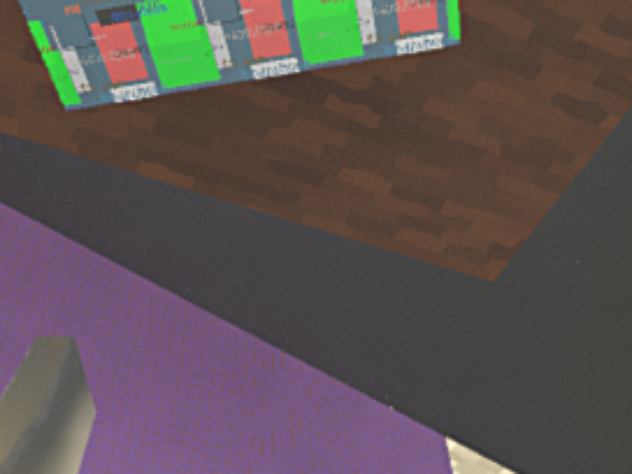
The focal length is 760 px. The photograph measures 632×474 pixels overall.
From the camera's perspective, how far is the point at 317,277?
43.3cm

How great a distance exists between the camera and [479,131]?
14.49 inches

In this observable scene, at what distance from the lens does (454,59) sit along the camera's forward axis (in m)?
0.34

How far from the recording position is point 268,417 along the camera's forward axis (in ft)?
2.92

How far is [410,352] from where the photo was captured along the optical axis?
479mm
